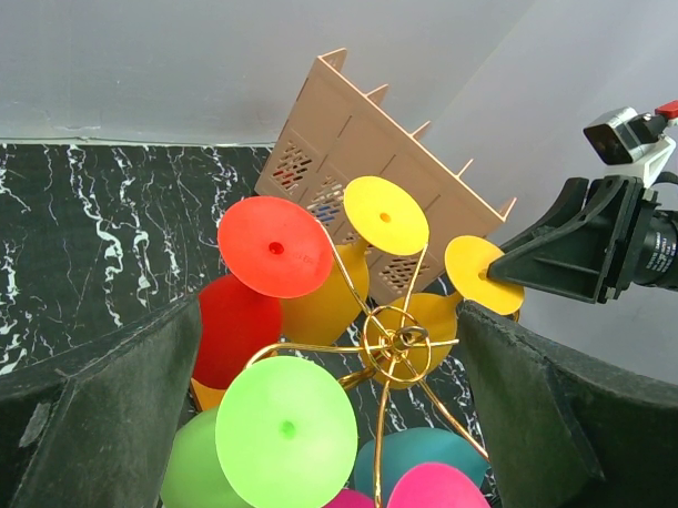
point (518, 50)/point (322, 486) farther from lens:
Point (518, 50).
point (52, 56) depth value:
0.56m.
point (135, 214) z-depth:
0.63m.
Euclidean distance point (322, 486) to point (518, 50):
0.93m.
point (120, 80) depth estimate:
0.63m.
